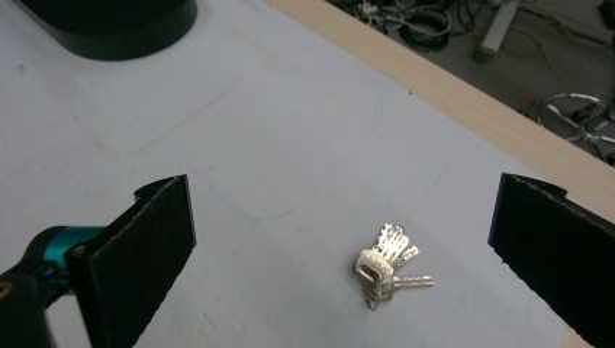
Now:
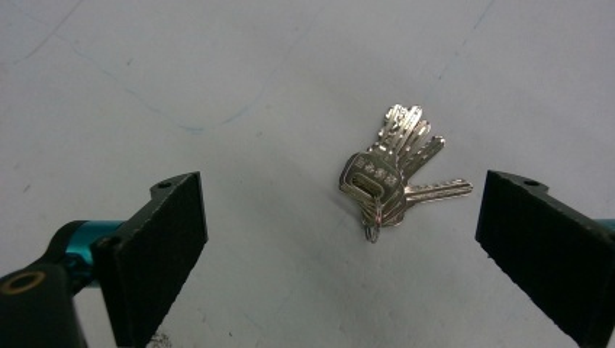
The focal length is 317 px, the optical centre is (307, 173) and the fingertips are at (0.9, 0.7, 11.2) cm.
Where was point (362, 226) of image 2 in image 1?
[364, 300]
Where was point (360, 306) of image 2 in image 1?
out of view
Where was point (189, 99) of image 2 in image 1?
[252, 198]
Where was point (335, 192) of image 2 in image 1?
[347, 274]
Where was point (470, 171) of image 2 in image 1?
[434, 271]
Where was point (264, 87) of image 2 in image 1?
[305, 199]
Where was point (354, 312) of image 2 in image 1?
out of view
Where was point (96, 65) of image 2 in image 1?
[187, 165]
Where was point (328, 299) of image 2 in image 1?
out of view
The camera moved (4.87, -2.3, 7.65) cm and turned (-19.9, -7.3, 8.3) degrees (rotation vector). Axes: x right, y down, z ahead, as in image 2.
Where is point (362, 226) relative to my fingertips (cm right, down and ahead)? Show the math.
Same point in image 1: (364, 300)
Lens distortion: small
Without the rotation = (364, 300) rotated by (19.9, 7.3, -8.3) degrees = (411, 174)
Parallax in y = 174 - 226 = -52 px
Pixels from centre = 174 - 173 = 1 px
Depth = (focal length · move down - pixels from centre · move ahead) / parallax = (317 · (-2.3) - 1 · 7.65) / (-52) = (-729.1 - 7.65) / (-52) = -736.75 / (-52) = 14.2 cm
Right of the camera = (x - centre x) · depth / focal length = (362 - 307) · 14.2 / 317 = 2.5 cm
Down from the camera = (y - centre y) · depth / focal length = (226 - 173) · 14.2 / 317 = 2.4 cm
From the fingertips = (right, down, depth) - fingertips = (2.5, 2.4, 14.2) - (0.9, 0.7, 11.2) = (1.6, 1.7, 3.0) cm
If I closed now, would that point be between the fingertips? no
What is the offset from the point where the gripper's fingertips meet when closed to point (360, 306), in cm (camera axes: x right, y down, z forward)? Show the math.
Same point in image 1: out of view, so can't triangulate
Depth ≈ 14.2 cm
Right of the camera = (x - centre x) · depth / focal length = (360 - 307) · 14.2 / 317 = 2.4 cm
Down from the camera = (y - centre y) · depth / focal length = (306 - 173) · 14.2 / 317 = 6.0 cm
From the fingertips = (right, down, depth) - fingertips = (2.4, 6.0, 14.2) - (0.9, 0.7, 11.2) = (1.5, 5.3, 3.0) cm
If I closed now, would that point be between the fingertips? no
